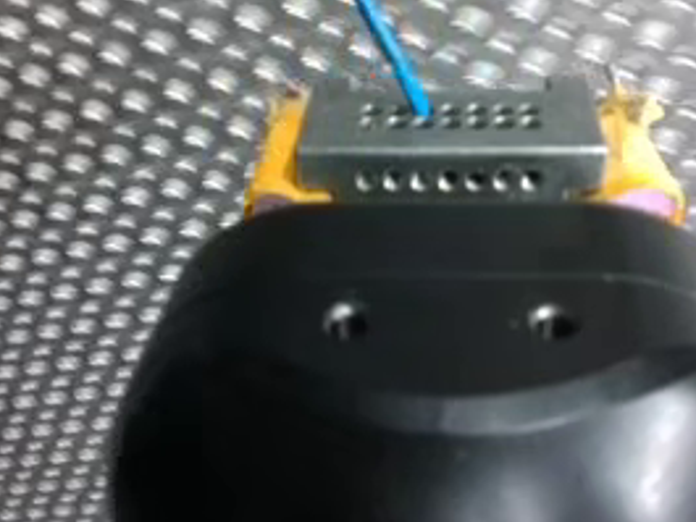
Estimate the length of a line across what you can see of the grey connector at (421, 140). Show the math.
True span ≈ 4.6 cm
Opposite edges: (297, 143), (599, 138)
Span in pixels = sqrt((599 - 297)^2 + (143 - 138)^2) = 302 px
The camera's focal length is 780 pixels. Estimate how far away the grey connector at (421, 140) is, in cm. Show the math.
Depth = focal length * true span / span in pixels = 780 * 4.6 / 302 = 11.9 cm
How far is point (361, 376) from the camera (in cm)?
7.3
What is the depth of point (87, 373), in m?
0.406
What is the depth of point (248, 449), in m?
0.072
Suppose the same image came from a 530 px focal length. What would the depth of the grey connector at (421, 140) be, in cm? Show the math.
Depth = focal length * true span / span in pixels = 530 * 4.6 / 302 = 8.1 cm
